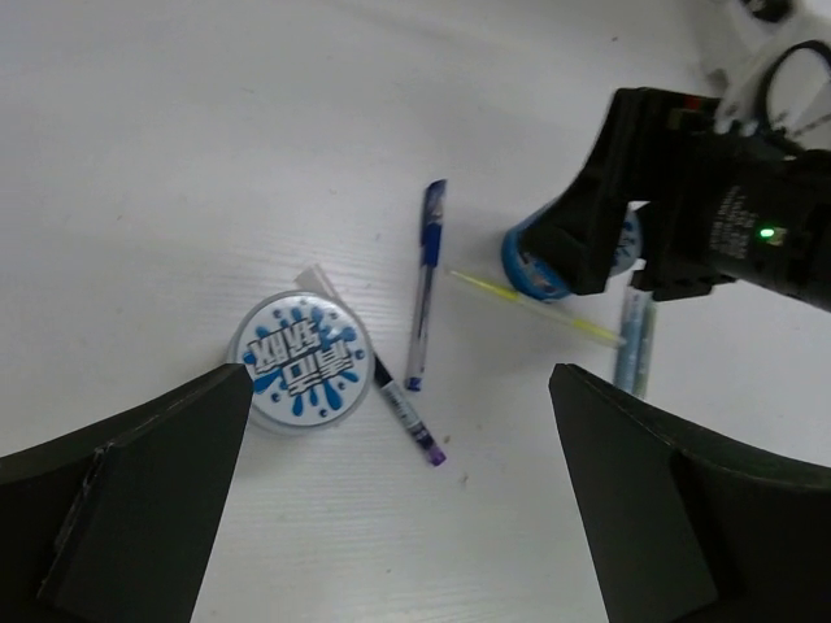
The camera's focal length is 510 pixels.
jaw tip to the blue pen @ x=434, y=195 distance: 22.3 cm.
